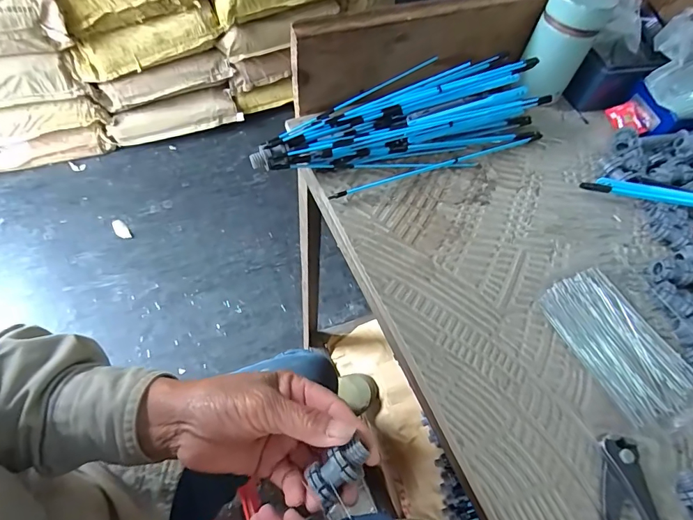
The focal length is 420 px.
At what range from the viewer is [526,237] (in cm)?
40.8

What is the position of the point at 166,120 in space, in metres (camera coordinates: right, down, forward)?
(-0.583, -0.452, 1.359)

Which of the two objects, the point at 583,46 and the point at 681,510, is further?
the point at 583,46

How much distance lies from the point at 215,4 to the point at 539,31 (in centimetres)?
100.9

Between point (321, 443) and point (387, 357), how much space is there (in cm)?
68.3

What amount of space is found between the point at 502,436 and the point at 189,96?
137.2cm

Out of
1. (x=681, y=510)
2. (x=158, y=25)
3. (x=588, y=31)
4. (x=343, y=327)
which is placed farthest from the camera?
(x=158, y=25)

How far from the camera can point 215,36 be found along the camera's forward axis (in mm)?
1230

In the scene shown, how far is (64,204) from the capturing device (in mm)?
1259

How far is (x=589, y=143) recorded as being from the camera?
489 millimetres

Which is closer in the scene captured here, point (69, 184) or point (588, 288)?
point (588, 288)

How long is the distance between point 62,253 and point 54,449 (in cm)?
109.7

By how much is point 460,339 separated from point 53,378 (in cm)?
29.8

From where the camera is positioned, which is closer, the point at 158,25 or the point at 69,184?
the point at 158,25

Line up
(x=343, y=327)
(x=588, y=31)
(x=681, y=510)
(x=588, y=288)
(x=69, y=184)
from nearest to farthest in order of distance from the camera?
(x=681, y=510) < (x=588, y=288) < (x=588, y=31) < (x=343, y=327) < (x=69, y=184)

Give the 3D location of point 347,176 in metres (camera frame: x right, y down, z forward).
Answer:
(0.001, -0.086, 0.428)

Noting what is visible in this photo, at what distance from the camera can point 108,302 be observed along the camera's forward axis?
1.116 m

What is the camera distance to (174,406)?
26.2 centimetres

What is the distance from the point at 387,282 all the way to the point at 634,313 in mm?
219

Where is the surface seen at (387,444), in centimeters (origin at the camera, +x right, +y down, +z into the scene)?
(8.6, 38.8, 88.0)

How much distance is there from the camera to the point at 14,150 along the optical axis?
1223 millimetres

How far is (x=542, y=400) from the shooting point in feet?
1.066

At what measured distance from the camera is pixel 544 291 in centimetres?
37.5
